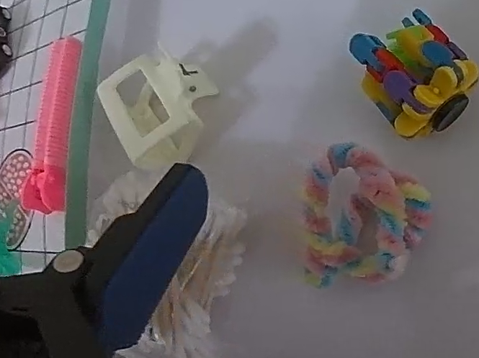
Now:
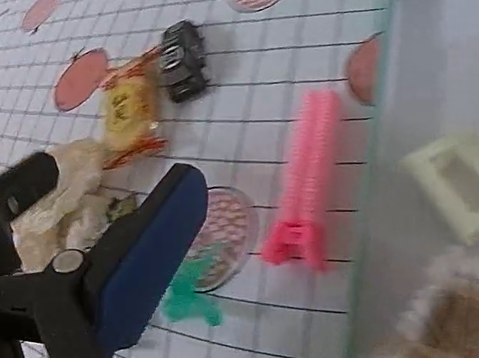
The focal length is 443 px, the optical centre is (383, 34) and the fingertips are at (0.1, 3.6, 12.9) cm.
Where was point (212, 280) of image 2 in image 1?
[17, 236]
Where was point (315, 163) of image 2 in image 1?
[53, 110]
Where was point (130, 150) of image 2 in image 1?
out of view
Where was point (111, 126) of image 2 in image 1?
out of view
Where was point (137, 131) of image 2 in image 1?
out of view
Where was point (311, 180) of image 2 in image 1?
[50, 126]
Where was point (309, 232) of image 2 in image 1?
[46, 175]
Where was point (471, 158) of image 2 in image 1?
[152, 79]
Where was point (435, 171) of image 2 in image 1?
[119, 98]
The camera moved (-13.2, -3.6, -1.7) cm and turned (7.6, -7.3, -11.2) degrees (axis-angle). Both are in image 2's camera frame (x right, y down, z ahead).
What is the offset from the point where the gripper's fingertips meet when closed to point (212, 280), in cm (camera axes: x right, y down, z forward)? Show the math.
In image 1: (17, 236)
Lens distortion: too large to triangulate
Depth ≈ 21.9 cm
Right of the camera ≈ -10.1 cm
Down from the camera ≈ 14.6 cm
Offset = (right, down, depth) − fingertips = (-10.1, 14.6, 21.9) − (0.1, 3.6, 12.9) = (-10.2, 11.0, 9.0) cm
If I closed now, would that point be between the fingertips? no
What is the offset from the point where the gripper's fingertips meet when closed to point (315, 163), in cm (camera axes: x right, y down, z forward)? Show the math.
In image 1: (53, 110)
Lens distortion: too large to triangulate
Depth ≈ 23.3 cm
Right of the camera ≈ -3.7 cm
Down from the camera ≈ 7.1 cm
Offset = (right, down, depth) − fingertips = (-3.7, 7.1, 23.3) − (0.1, 3.6, 12.9) = (-3.8, 3.5, 10.4) cm
If I closed now, would that point be between the fingertips? no
